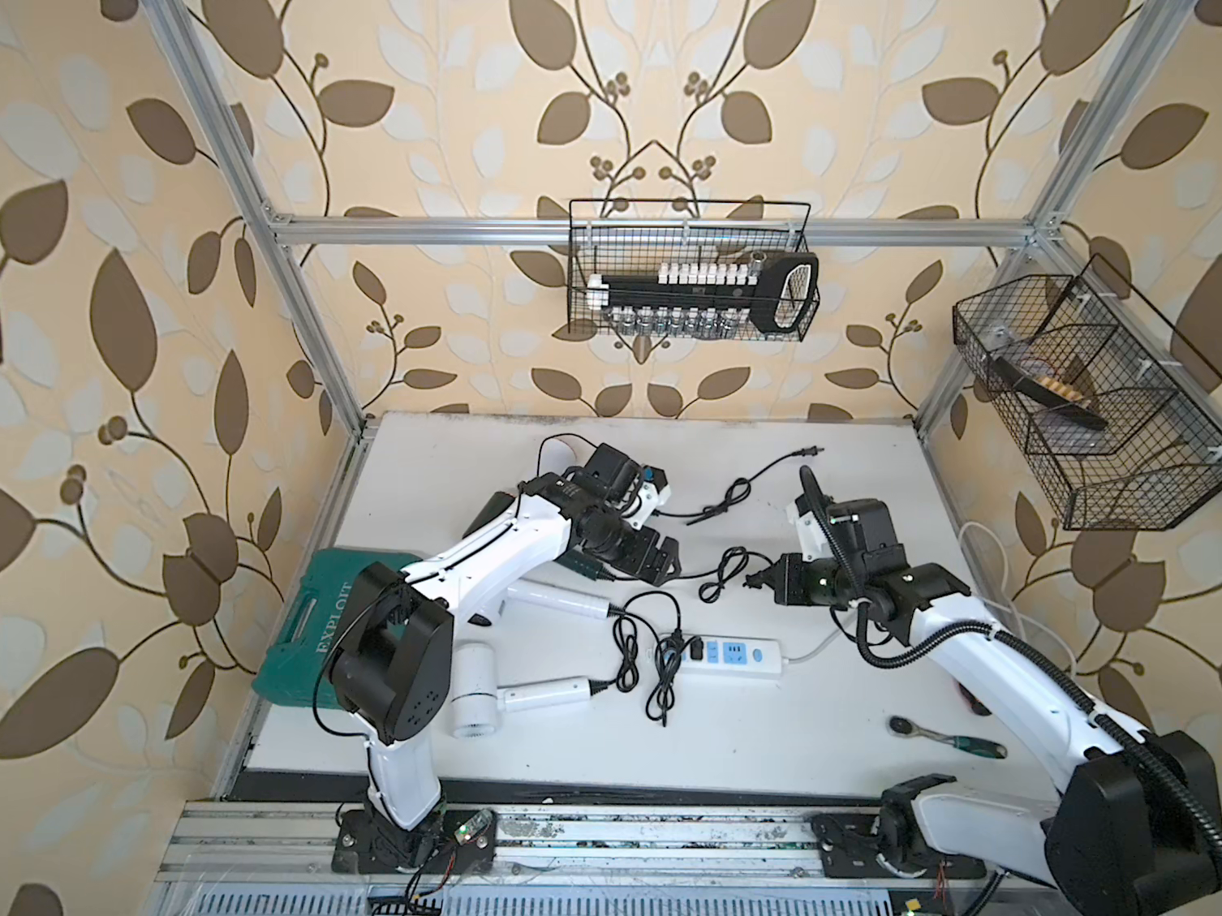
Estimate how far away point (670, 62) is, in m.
0.78
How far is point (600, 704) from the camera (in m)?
0.87
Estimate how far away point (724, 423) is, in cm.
123.4
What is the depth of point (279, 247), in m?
0.95
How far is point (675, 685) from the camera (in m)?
0.86
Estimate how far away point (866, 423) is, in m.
1.22
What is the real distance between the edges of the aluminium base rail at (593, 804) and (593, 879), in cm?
8.3
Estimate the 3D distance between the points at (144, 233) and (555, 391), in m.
0.68
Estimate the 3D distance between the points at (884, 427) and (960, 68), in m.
0.63
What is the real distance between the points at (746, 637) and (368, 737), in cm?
56.0
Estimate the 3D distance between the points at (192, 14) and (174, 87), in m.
0.09
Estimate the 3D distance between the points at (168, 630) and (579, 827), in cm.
57.9
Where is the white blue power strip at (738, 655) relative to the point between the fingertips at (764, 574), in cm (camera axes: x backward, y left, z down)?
-3.2, 3.0, 12.7
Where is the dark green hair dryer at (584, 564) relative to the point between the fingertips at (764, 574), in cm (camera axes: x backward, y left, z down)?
-12.3, 26.2, 0.3
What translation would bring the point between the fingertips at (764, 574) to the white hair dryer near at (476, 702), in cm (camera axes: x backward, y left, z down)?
3.4, 40.5, 17.1
